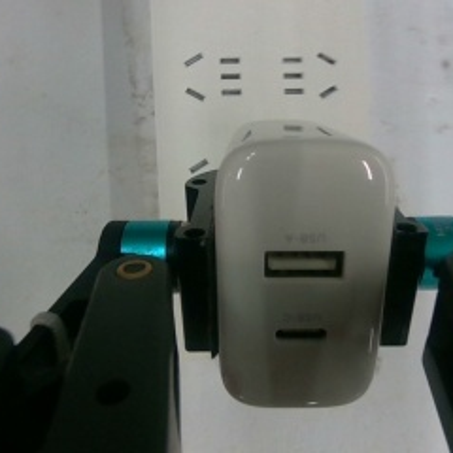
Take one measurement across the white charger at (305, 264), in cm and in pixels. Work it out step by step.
Actual size ≈ 3.4 cm
Opposite edges: (218, 264), (385, 264)
Size in pixels = 385 − 218 = 167 px
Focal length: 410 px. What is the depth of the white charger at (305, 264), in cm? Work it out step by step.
Depth = focal length × actual size ÷ size in pixels = 410 × 3.4 ÷ 167 = 8.3 cm
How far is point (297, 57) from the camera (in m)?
0.16
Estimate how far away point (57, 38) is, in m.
0.18
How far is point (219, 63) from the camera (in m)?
0.16
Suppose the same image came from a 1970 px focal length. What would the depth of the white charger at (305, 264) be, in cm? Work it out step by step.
Depth = focal length × actual size ÷ size in pixels = 1970 × 3.4 ÷ 167 = 40.1 cm
